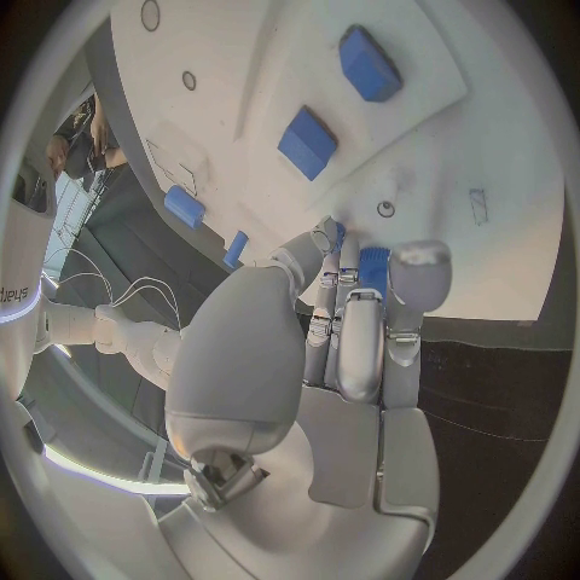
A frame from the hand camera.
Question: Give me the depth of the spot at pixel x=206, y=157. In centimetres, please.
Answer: Its depth is about 12.4 cm.

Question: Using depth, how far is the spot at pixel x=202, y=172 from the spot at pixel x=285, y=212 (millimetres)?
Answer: About 94 mm, straight-line.

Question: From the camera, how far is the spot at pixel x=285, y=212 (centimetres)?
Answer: 14.3 cm from the camera.

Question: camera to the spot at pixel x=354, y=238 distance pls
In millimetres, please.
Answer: Close to 127 mm.

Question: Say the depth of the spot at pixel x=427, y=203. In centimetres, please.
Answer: About 7.0 cm.

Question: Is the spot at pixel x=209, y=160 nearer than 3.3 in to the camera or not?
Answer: no

